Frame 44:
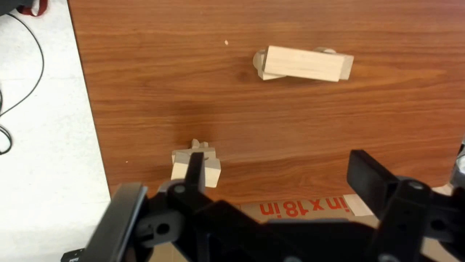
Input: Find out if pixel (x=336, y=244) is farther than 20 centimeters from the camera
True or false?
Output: False.
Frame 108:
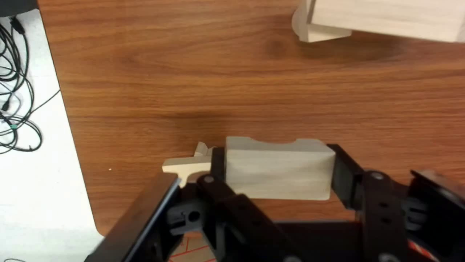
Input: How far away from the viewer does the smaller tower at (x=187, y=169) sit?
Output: 22.1 centimeters.
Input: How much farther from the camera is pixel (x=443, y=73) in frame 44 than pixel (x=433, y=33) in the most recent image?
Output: 23.7 centimeters.
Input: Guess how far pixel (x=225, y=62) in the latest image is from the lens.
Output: 24.6 centimeters.
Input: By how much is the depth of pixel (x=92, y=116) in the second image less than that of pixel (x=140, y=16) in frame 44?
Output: 6.0 centimeters.
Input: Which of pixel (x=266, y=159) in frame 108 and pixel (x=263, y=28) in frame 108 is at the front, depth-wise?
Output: Pixel (x=266, y=159) in frame 108.
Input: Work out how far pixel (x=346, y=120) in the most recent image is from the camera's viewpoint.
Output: 26.0 centimeters.
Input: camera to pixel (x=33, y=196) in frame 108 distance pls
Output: 119.5 centimeters.
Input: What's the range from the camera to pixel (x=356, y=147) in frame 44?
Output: 43.2 centimeters.
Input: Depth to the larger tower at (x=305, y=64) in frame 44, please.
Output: 29.5 centimeters.
